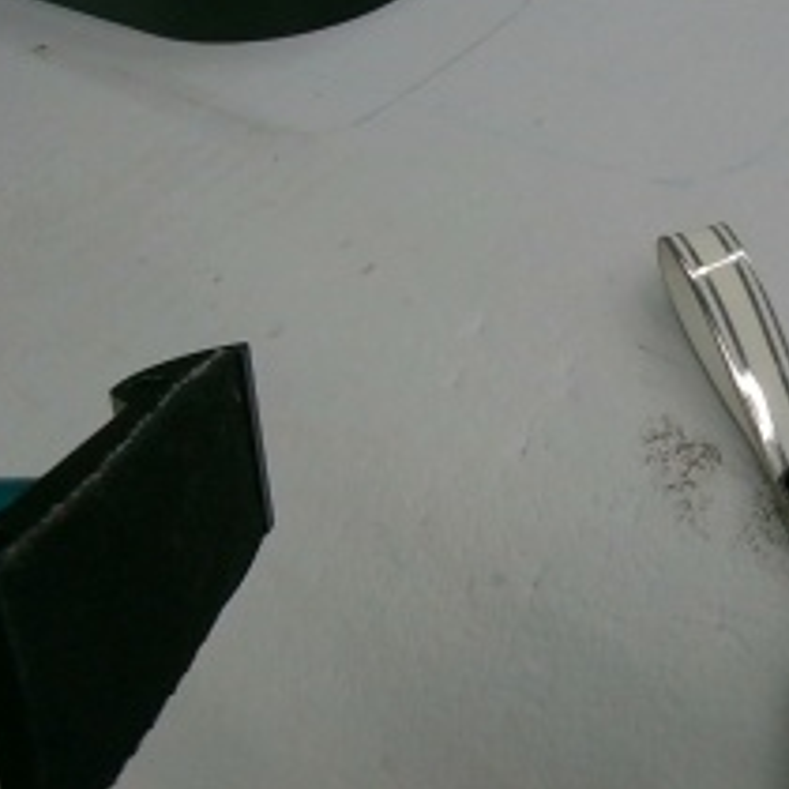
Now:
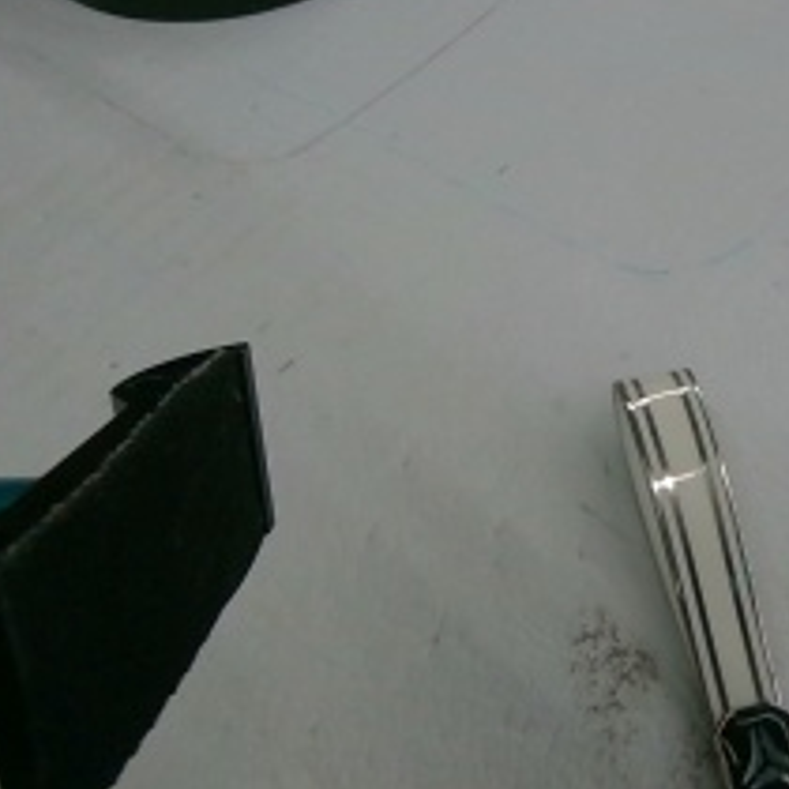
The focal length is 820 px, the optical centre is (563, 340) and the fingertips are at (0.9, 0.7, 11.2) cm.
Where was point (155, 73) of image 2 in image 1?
[229, 78]
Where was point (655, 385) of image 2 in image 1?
[697, 234]
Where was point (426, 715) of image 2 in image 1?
[523, 504]
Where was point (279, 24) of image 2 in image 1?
[332, 37]
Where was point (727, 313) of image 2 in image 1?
[746, 205]
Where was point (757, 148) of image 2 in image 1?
[756, 92]
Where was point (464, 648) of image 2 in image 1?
[549, 454]
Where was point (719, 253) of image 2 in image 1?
[733, 165]
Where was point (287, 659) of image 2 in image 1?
[395, 473]
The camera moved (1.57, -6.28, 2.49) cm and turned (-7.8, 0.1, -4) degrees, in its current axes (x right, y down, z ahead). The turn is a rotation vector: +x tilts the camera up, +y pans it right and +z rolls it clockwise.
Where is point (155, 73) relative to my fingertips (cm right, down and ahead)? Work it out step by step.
Same point in image 1: (229, 78)
Lens distortion: small
With the camera's turn undone = (229, 78) rotated by (7.8, -0.1, 4) degrees = (232, -76)
Parallax in y = -76 - 73 = -149 px
Pixels from centre = -76 - 340 = -416 px
Depth = (focal length × move down - pixels from centre × move ahead) / parallax = (820 × (-6.28) - (-416) × 2.49) / (-149) = (-5149.6 - (-1035.84)) / (-149) = -4113.76 / (-149) = 27.6 cm
Right of the camera = (x - centre x) × depth / focal length = (155 - 563) × 27.6 / 820 = -13.7 cm
Down from the camera = (y - centre y) × depth / focal length = (73 - 340) × 27.6 / 820 = -9.0 cm
Offset = (right, down, depth) - fingertips = (-13.7, -9.0, 27.6) - (0.9, 0.7, 11.2) = (-14.6, -9.7, 16.4) cm
Between the fingers? no
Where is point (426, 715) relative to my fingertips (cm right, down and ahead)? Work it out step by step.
Same point in image 1: (523, 504)
Lens distortion: small
With the camera's turn undone = (523, 504) rotated by (7.8, -0.1, 4) degrees = (515, 387)
Parallax in y = 387 - 715 = -328 px
Pixels from centre = 387 - 340 = 47 px
Depth = (focal length × move down - pixels from centre × move ahead) / parallax = (820 × (-6.28) - 47 × 2.49) / (-328) = (-5149.6 - 117.03) / (-328) = -5266.63 / (-328) = 16.1 cm
Right of the camera = (x - centre x) × depth / focal length = (426 - 563) × 16.1 / 820 = -2.7 cm
Down from the camera = (y - centre y) × depth / focal length = (715 - 340) × 16.1 / 820 = 7.4 cm
Offset = (right, down, depth) - fingertips = (-2.7, 7.4, 16.1) - (0.9, 0.7, 11.2) = (-3.6, 6.7, 4.9) cm
Between the fingers? no
